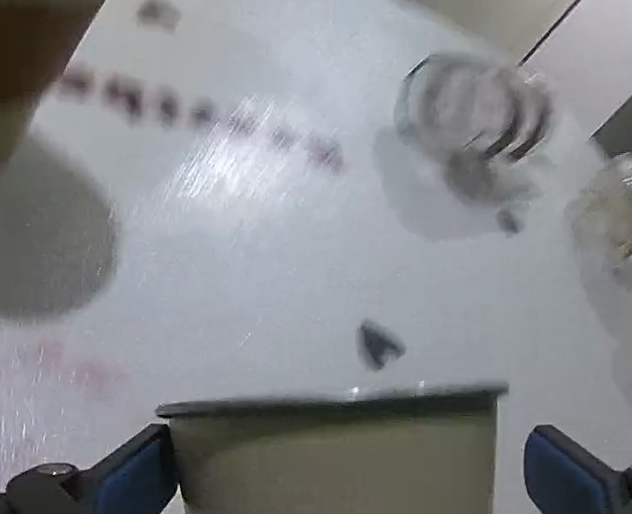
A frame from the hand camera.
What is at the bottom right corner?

It is a gripper finger with a dark blue pad.

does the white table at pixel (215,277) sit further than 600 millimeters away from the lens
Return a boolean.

false

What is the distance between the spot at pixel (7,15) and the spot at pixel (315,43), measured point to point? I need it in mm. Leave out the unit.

327

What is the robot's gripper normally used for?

Grasping and holding objects.

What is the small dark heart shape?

It looks like a heart-shaped mark on the white surface.

